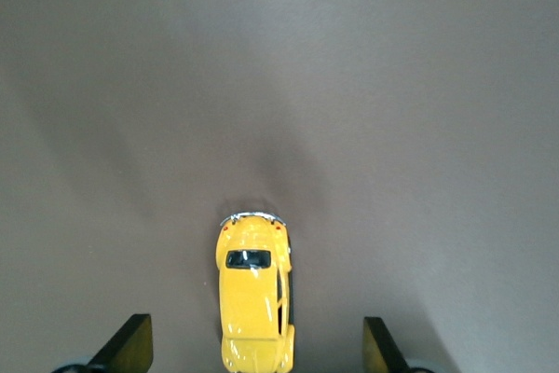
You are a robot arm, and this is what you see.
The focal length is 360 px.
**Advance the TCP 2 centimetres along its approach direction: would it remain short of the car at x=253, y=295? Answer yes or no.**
yes

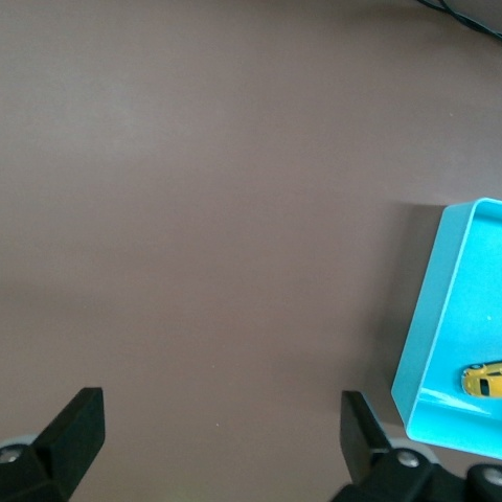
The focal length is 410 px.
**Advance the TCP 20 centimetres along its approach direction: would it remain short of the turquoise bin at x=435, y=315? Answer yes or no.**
yes

